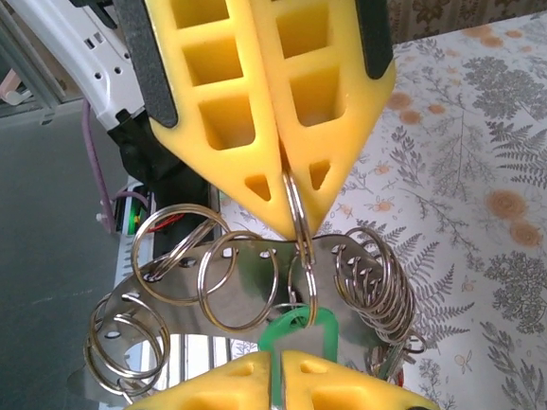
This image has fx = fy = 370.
Q1. From the jaws, how far left or right is the key at (288,331) (centimeters)?
A1. right 0.3 centimetres

Q2. How far back from the lens is the key at (288,331) (centimeters)?
A2. approx. 10.2 centimetres

Q3. Give me the fingertip distance to the curved metal plate at (250,275). Measure in centimeters.
A3. approx. 2.5 centimetres

